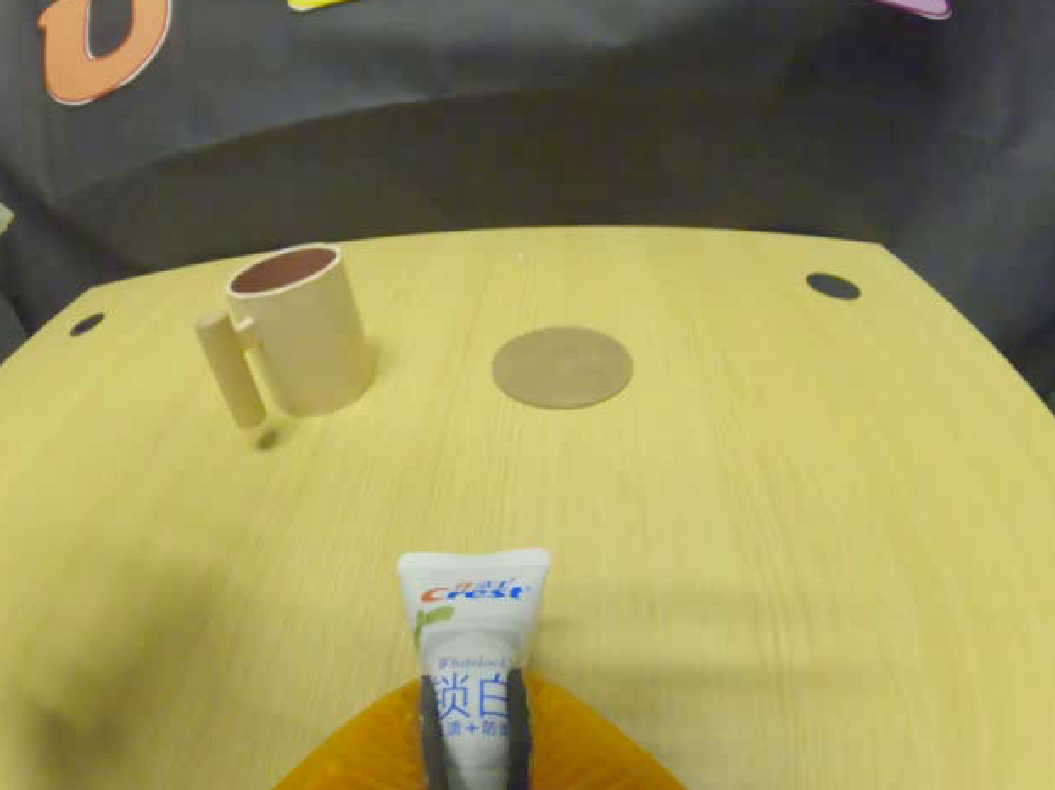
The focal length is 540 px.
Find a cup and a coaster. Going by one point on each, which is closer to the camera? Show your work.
Cup: pixel (302, 329), depth ≈ 30.1 cm
Coaster: pixel (560, 368), depth ≈ 35.5 cm
Comparison: 30.1 < 35.5
Closer to the camera: cup
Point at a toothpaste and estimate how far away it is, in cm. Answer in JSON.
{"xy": [474, 631], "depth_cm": 14.6}
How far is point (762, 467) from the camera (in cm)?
27.1
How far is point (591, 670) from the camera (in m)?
0.201
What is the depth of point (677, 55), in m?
0.353
